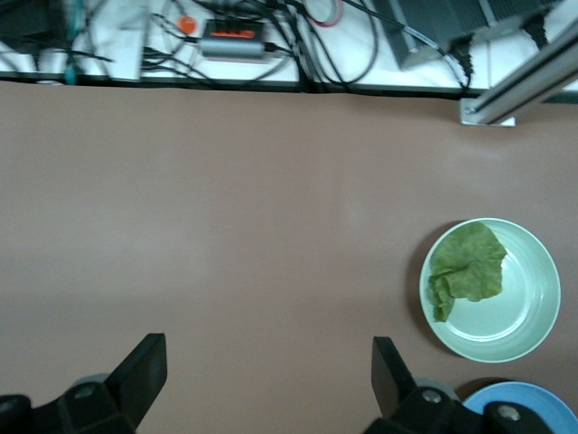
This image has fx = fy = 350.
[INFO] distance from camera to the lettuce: 49.2 cm
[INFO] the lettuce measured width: 12.0 cm
